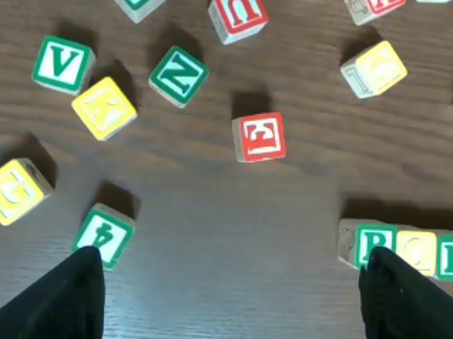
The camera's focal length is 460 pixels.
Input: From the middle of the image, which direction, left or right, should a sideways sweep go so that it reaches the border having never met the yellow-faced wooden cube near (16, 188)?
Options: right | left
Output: right
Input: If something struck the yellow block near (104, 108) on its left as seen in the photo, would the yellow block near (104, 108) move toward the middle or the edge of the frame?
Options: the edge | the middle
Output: the middle
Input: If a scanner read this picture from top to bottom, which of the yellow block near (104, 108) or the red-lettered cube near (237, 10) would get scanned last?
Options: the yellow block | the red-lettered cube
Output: the yellow block
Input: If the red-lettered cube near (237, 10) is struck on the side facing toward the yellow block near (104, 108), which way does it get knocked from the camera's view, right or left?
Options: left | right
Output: right
